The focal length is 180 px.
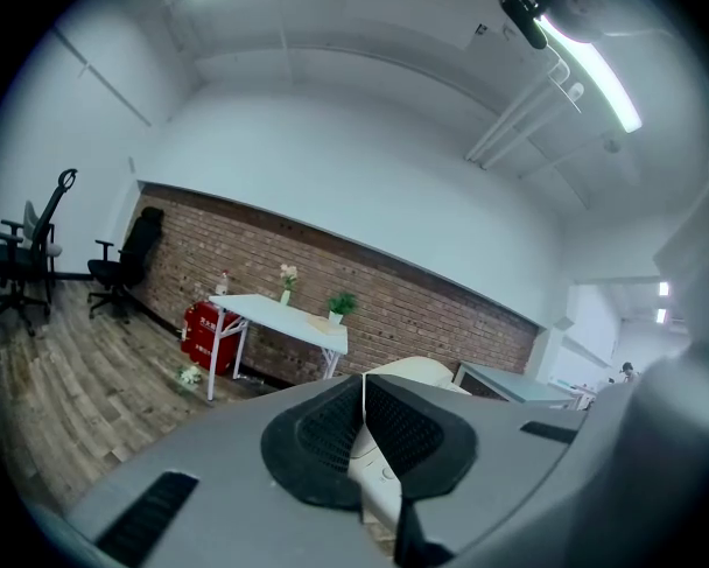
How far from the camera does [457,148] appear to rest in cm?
145.8

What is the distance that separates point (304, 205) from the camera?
52.36 inches

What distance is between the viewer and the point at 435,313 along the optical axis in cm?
151.6

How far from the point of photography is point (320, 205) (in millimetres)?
1339

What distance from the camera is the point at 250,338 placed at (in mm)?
1375

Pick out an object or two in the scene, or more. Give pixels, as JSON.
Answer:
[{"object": "telephone", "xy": [383, 468]}, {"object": "table", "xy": [279, 314]}]

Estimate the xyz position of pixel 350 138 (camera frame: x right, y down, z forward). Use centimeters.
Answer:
(-5.0, -136.5, 137.8)

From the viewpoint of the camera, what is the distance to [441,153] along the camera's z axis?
1442mm

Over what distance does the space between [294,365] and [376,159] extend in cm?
195.8

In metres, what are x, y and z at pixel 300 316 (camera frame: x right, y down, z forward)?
(-0.387, 0.232, 1.216)

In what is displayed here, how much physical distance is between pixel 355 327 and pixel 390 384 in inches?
55.18

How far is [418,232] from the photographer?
138.9 cm

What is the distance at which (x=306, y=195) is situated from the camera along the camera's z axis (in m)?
1.333

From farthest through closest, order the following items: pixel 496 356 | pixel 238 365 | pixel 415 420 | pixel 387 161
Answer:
pixel 496 356 → pixel 387 161 → pixel 238 365 → pixel 415 420

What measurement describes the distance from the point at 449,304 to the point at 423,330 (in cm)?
35.4

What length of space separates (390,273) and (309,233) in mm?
775

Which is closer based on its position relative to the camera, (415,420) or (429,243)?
(415,420)

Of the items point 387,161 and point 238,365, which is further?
point 387,161
